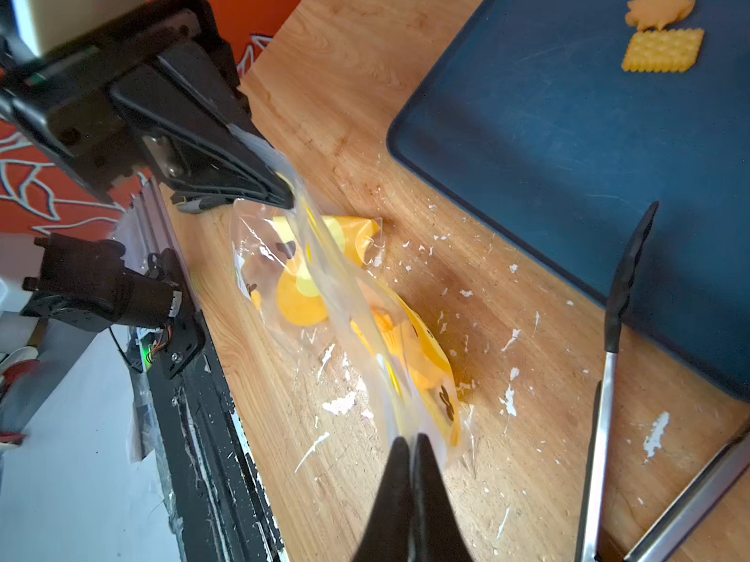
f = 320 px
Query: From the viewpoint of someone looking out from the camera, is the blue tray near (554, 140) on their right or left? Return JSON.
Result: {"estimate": "right"}
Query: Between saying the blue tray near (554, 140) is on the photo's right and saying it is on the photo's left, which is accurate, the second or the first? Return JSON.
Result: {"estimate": "the first"}
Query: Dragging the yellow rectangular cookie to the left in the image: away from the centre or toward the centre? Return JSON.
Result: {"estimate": "toward the centre"}
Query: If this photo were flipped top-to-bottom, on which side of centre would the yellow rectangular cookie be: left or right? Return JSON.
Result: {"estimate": "right"}
